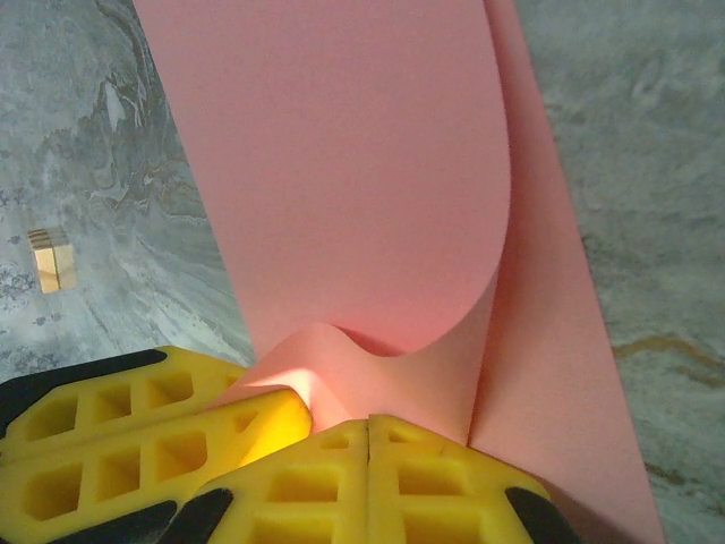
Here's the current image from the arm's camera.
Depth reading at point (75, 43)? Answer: 194mm
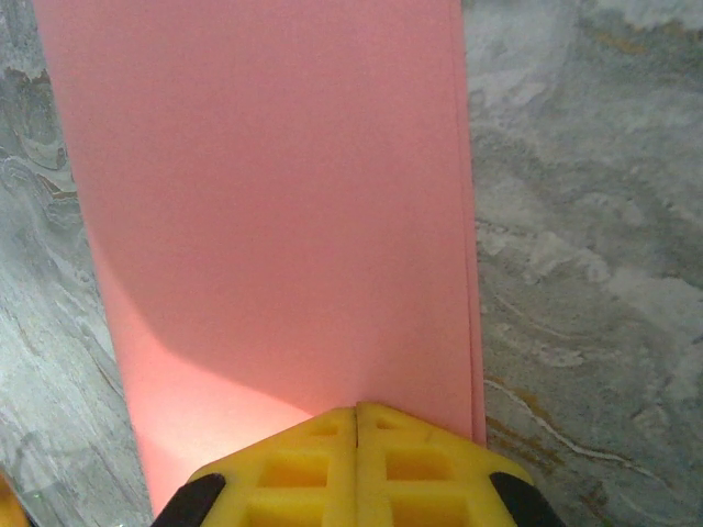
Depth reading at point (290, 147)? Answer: 89mm
